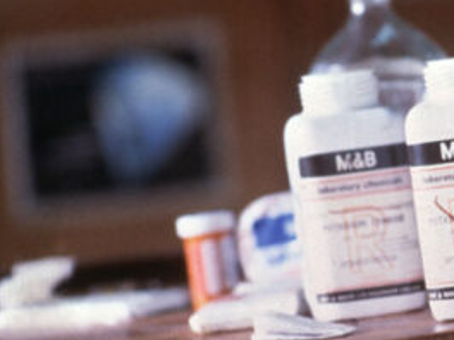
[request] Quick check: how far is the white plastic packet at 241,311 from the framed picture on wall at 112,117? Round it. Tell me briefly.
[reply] 6 ft
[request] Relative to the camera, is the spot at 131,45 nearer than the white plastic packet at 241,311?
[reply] No.
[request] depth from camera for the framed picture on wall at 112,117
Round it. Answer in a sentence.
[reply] I'd say 10 ft.
